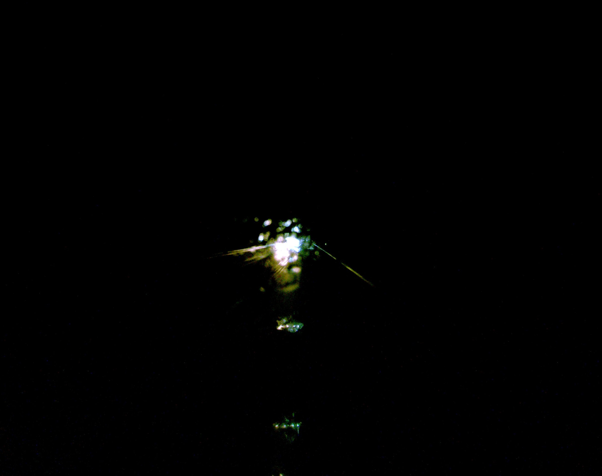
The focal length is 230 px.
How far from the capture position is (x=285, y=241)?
118 feet

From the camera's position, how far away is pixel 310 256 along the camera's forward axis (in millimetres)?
19163

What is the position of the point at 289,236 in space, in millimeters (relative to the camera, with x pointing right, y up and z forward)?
(-2499, 2, 35934)

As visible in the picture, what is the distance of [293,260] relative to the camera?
1578cm

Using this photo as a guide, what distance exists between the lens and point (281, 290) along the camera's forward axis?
6794 millimetres

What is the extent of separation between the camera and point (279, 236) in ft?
117

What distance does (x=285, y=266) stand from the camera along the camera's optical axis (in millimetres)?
12562

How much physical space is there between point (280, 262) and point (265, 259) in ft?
5.31

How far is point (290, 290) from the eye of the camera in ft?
22.3

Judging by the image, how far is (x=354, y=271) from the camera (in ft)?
33.6

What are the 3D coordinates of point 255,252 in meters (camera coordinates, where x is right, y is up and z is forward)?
(-5.65, -1.74, 25.64)

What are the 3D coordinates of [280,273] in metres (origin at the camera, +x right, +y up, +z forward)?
(-1.08, -1.60, 10.02)

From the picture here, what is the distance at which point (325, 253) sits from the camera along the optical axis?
22619mm

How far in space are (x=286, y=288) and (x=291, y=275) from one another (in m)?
2.29
